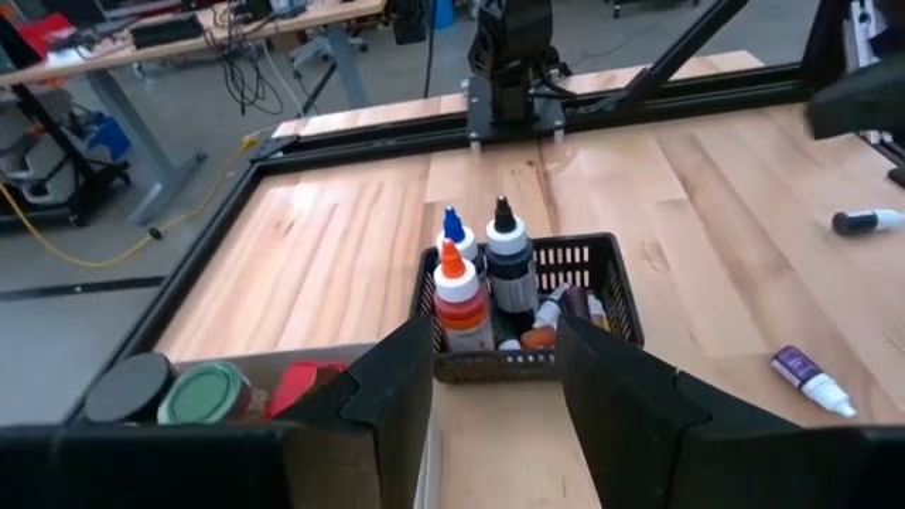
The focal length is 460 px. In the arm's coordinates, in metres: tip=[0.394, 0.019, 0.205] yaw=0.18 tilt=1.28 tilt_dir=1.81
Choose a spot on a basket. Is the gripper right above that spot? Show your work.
Basket: at (526, 332)
Going straight down, the gripper lands: below the picture
Error right in the picture ≈ 0.010 m
Error up in the picture ≈ 0.158 m
Picture right, in the arm's axes = (cos(yaw), sin(yaw)) = (cos(0.18), sin(0.18)) = (0.984, 0.179)
Picture up, in the arm's axes = (-sin(yaw), cos(yaw)) = (-0.179, 0.984)
Move = error right · picture right + error up · picture up = 0.010 · (0.984, 0.179) + 0.158 · (-0.179, 0.984) = (-0.018, 0.157) m
Goal = tip + move = (0.394, 0.019) + (-0.018, 0.157) = (0.376, 0.176) m
Distance to move = √((-0.018)² + 0.157²) = 0.158 m
Lined up (within 0.02 m)? 0.158 ≥ 0.02, so no
